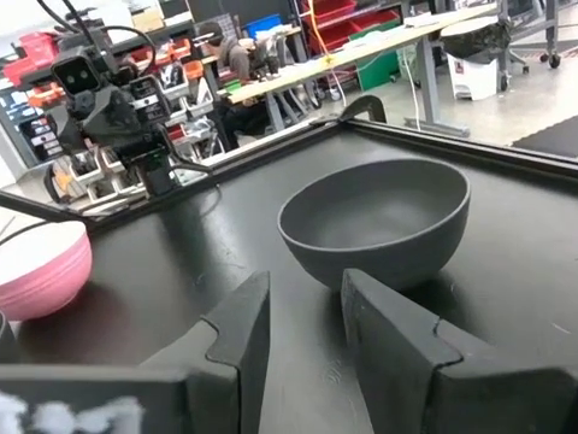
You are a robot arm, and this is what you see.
Of the surface at (87, 374) and the surface at (493, 245), the lower depth value goes to the surface at (87, 374).
The surface at (503, 280) has a depth from the camera of 31 centimetres.
The scene depth at the surface at (530, 91) is 317 centimetres.
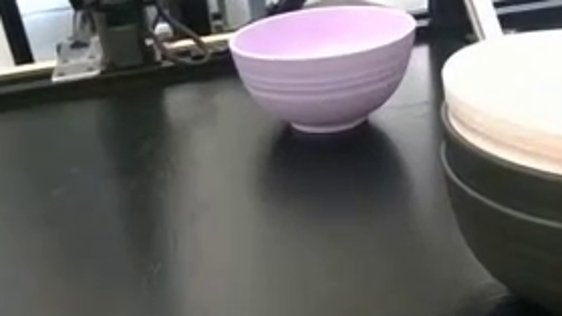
Of the surface at (260, 172) and the surface at (442, 47), the lower depth value goes to the surface at (260, 172).
The surface at (278, 198) has a depth from the camera of 45 centimetres.
The scene depth at the surface at (313, 35) is 61 centimetres.
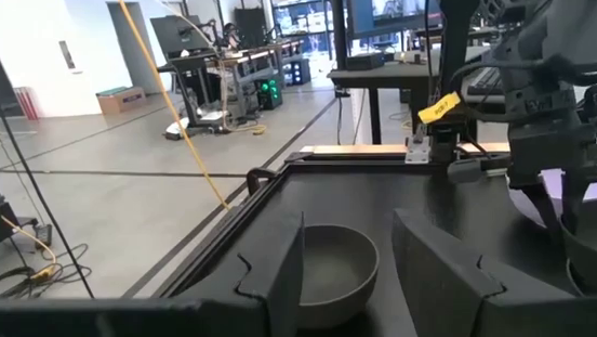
Of the surface at (154, 171) and the surface at (200, 0), the lower depth value goes to the surface at (154, 171).
The surface at (226, 73) has a depth from the camera of 530 centimetres.
The scene depth at the surface at (52, 235) is 265 centimetres.
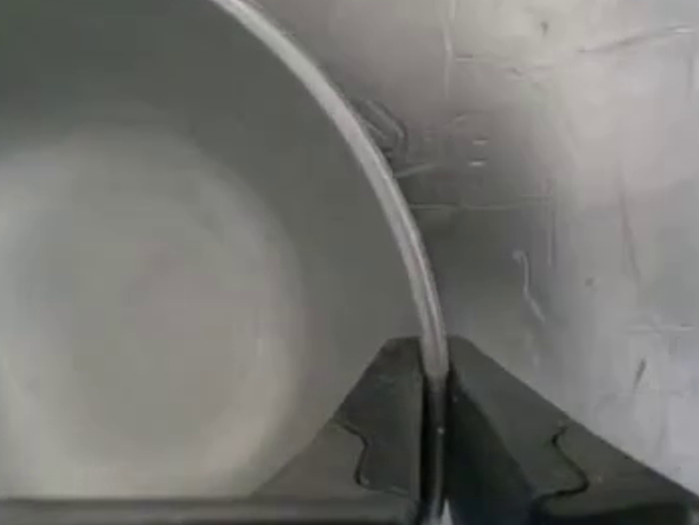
Of the surface at (603, 181) and the surface at (299, 211), the lower depth value goes to the surface at (299, 211).
The surface at (151, 319) has a depth from the camera of 15 centimetres.
The scene depth at the surface at (585, 197) is 17 centimetres.
